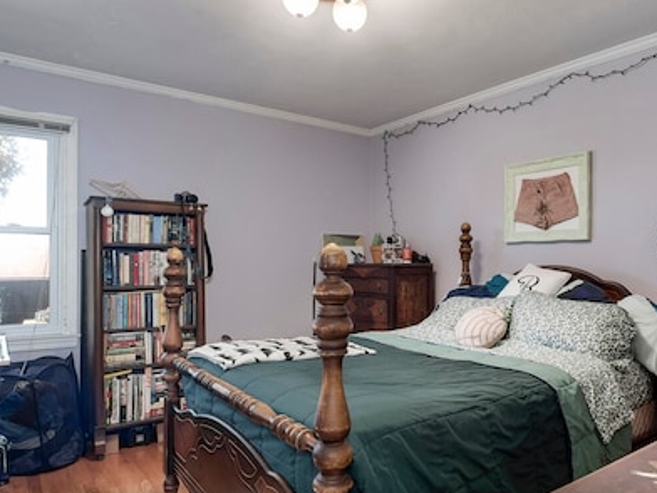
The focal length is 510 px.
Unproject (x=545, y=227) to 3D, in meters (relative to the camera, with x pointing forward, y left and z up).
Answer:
(3.37, -1.50, 0.13)

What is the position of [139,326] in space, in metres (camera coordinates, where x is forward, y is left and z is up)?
(3.65, 1.25, -0.54)

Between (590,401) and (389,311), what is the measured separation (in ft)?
6.63

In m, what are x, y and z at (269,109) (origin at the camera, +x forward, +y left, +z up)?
(4.47, 0.48, 1.15)

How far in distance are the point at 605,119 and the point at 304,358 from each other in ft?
7.73

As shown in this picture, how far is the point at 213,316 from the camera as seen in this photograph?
420 centimetres

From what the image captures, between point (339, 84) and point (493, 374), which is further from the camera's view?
point (339, 84)

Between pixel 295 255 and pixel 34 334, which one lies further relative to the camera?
pixel 295 255

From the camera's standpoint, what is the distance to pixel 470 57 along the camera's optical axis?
10.5ft

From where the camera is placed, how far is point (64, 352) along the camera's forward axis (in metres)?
3.73

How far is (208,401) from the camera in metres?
2.25

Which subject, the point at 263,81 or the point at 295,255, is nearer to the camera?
the point at 263,81

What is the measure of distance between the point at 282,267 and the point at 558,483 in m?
3.03

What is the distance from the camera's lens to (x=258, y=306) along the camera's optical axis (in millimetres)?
4405

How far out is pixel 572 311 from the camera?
8.21 ft

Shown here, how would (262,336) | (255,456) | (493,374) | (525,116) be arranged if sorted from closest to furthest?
1. (255,456)
2. (493,374)
3. (525,116)
4. (262,336)

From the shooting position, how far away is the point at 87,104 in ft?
12.5

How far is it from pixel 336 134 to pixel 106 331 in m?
2.57

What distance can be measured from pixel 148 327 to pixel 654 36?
12.1 feet

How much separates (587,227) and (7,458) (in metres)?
3.71

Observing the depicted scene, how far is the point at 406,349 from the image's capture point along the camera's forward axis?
9.05ft

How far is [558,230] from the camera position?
10.8ft

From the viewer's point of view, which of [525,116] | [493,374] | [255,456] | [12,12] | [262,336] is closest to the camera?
[255,456]
